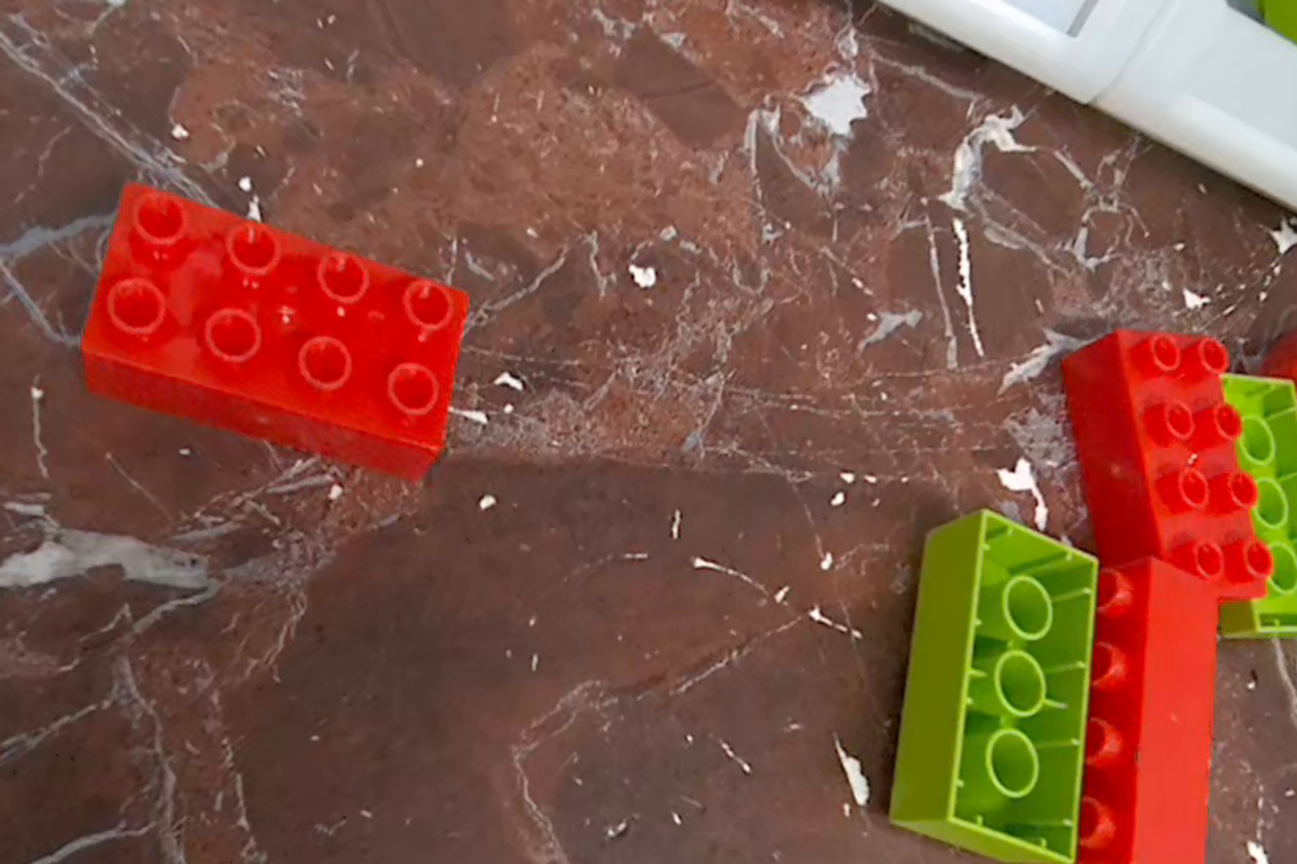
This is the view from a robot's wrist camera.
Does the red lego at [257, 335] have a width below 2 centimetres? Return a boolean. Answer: false
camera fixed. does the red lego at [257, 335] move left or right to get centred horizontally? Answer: right
